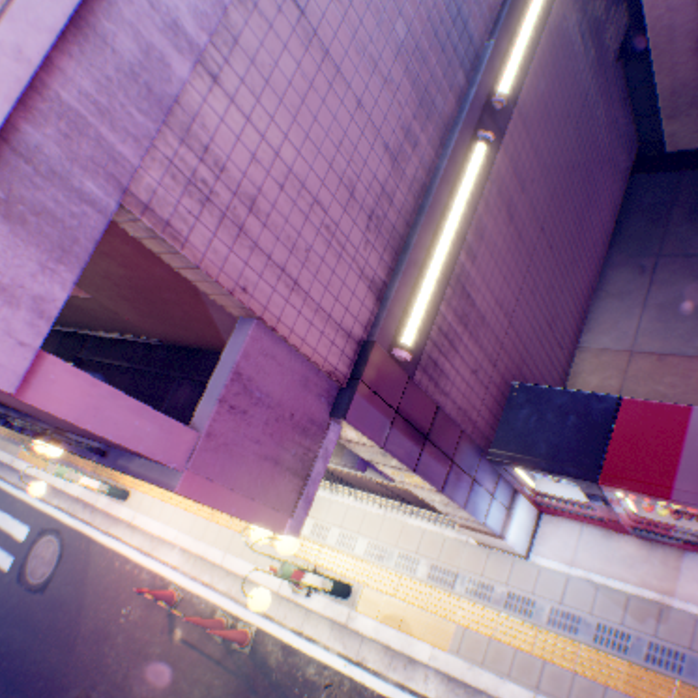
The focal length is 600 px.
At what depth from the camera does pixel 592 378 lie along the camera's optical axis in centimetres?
818

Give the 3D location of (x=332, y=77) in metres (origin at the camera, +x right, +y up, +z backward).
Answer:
(-0.11, 1.75, -4.13)

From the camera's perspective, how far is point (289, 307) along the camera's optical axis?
3979 mm

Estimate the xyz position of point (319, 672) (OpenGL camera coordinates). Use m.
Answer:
(-0.44, -4.74, -8.30)

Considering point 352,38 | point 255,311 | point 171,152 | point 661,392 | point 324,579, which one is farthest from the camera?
point 324,579

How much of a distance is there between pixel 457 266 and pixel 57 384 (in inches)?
149

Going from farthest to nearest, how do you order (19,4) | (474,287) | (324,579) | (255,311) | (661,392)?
1. (324,579)
2. (661,392)
3. (474,287)
4. (255,311)
5. (19,4)

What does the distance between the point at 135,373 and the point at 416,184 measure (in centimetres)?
340

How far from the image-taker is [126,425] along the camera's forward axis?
3.18 m

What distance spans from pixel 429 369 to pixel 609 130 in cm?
528

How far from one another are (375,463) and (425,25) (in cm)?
363

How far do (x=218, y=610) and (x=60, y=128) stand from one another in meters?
8.89

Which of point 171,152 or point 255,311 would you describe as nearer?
point 171,152

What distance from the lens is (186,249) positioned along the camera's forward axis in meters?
3.33

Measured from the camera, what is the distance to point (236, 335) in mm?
3836

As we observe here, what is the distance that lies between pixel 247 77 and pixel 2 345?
2025mm

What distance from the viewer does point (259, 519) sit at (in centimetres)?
398

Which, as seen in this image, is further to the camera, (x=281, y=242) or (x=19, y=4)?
(x=281, y=242)

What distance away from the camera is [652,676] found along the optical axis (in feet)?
20.1

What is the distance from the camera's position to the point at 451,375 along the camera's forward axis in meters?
5.78

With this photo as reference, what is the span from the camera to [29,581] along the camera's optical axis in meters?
12.8

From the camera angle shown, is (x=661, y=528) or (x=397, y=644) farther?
(x=397, y=644)

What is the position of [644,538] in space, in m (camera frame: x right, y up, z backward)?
(3.40, -2.20, -6.69)
